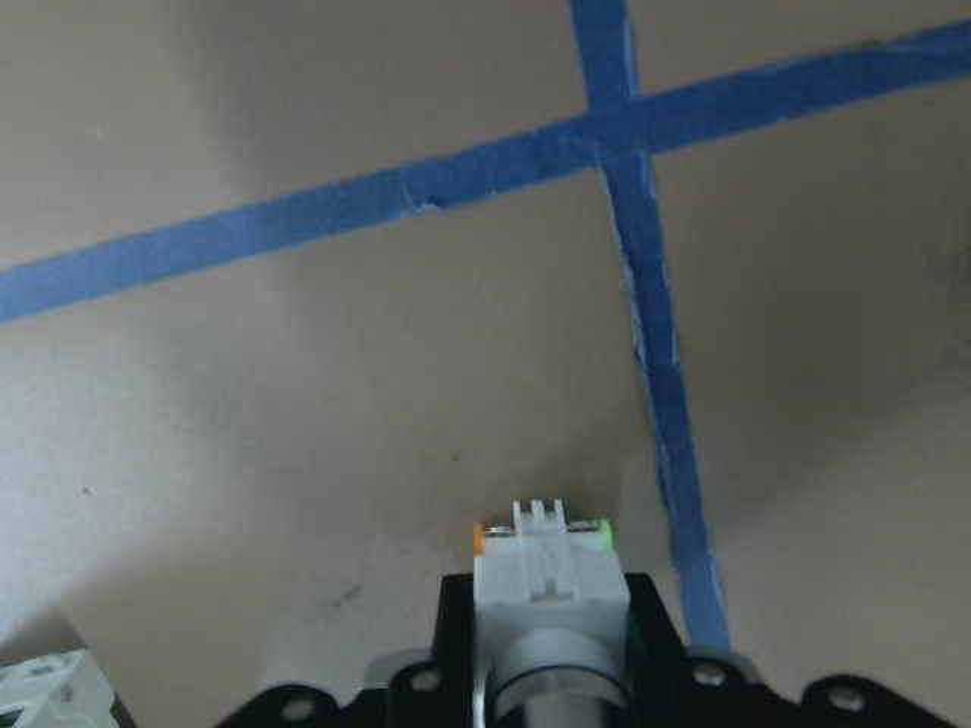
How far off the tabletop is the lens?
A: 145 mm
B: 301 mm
A: 145 mm
